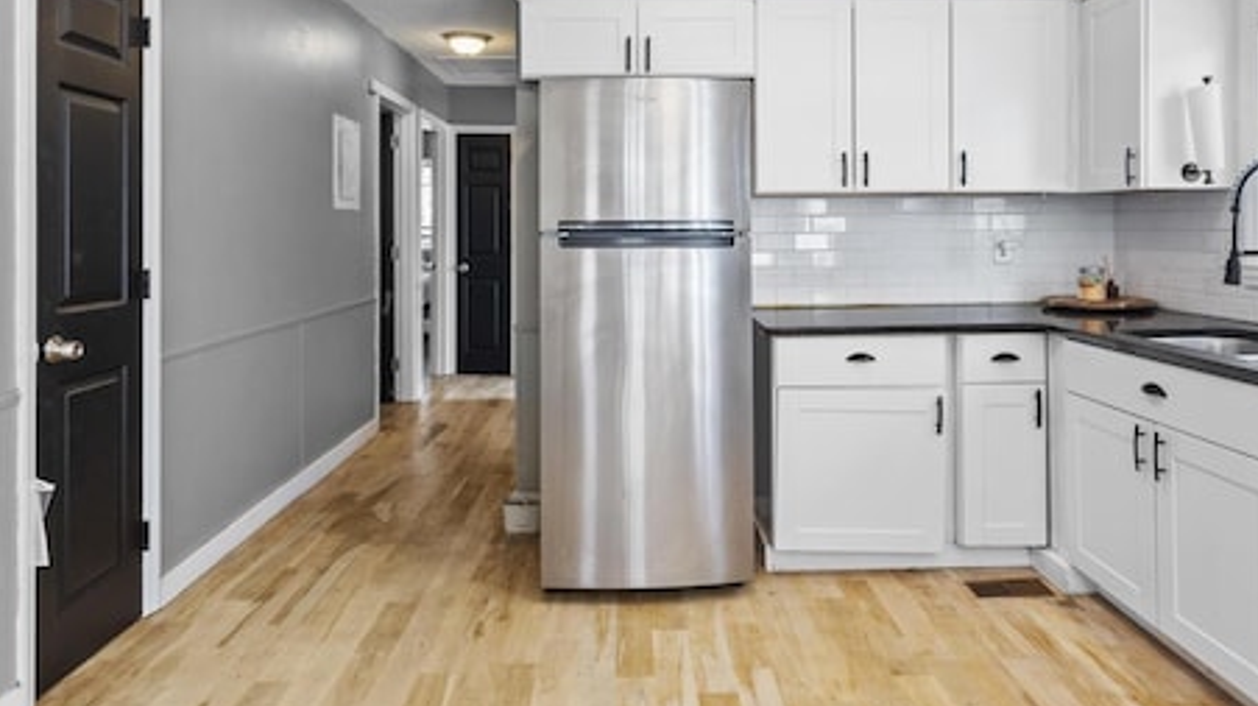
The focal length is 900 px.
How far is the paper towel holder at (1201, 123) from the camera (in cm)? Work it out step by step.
Endpoints: (1204, 75), (1203, 184)
Physical span ≈ 36.6 cm
Span in the image = √((1204 − 1203)² + (184 − 75)²) = 109 px
Depth = focal length × physical span ÷ span in the image = 900 × 36.6 ÷ 109 = 302.2 cm
